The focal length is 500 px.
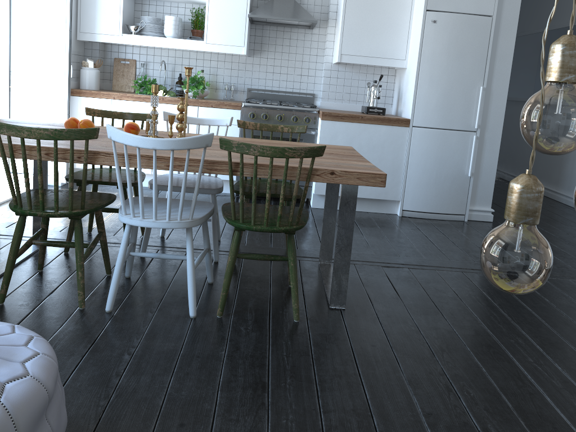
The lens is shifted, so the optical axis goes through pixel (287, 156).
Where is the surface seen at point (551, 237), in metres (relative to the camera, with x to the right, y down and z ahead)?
(2.23, 0.68, 4.19)

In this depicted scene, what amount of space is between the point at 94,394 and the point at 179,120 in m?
1.47

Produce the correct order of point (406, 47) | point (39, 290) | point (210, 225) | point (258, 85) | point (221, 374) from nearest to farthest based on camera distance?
point (221, 374)
point (39, 290)
point (210, 225)
point (406, 47)
point (258, 85)

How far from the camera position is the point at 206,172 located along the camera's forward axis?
2.19m

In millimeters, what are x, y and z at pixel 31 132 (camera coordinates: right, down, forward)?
(-1058, -101, 2041)

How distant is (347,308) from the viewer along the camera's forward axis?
247 cm

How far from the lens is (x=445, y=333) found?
2288 millimetres

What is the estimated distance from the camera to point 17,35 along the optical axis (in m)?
13.5

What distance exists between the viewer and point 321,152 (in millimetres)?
2163

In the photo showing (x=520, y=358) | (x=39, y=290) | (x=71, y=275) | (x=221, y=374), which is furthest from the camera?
(x=71, y=275)

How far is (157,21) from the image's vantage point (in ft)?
15.6

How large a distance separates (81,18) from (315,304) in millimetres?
3558

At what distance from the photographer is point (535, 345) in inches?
88.8

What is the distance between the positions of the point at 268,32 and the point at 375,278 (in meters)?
2.98

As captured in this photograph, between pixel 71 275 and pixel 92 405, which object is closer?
pixel 92 405

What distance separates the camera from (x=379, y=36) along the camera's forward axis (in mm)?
4543

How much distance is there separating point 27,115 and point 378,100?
1104 cm

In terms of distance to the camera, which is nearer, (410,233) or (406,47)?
(410,233)

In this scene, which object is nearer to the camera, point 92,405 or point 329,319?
point 92,405

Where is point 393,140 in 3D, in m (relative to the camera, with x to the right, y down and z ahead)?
(0.93, -0.15, 4.36)

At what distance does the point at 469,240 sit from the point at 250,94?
2531 millimetres

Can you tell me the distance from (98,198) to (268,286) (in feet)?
3.24

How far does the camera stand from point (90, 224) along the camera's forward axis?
3248mm
